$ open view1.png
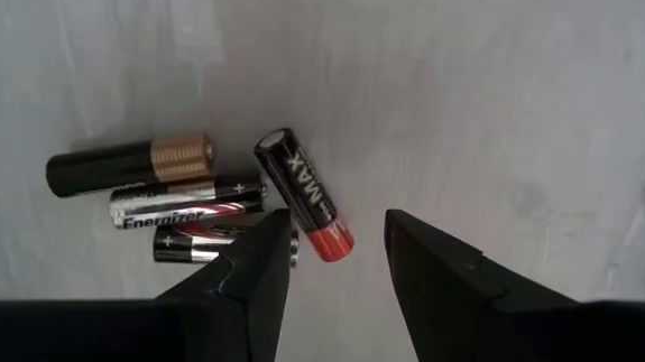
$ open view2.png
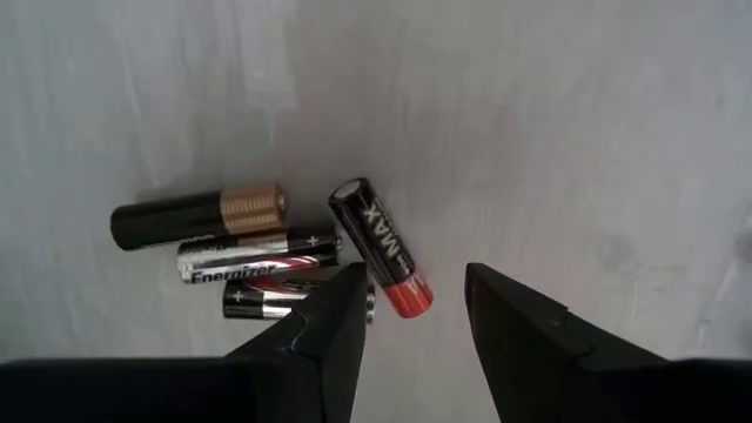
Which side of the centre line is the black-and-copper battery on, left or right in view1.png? left
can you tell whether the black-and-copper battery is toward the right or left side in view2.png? left
